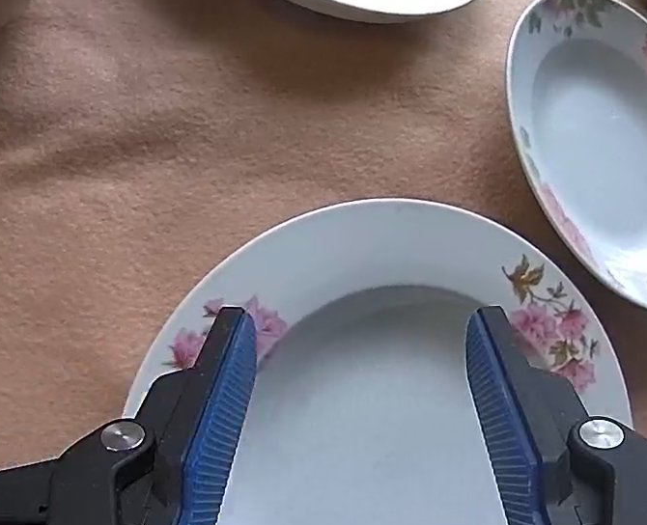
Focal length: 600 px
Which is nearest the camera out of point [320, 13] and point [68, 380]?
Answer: Point [68, 380]
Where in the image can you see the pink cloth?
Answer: [82, 145]
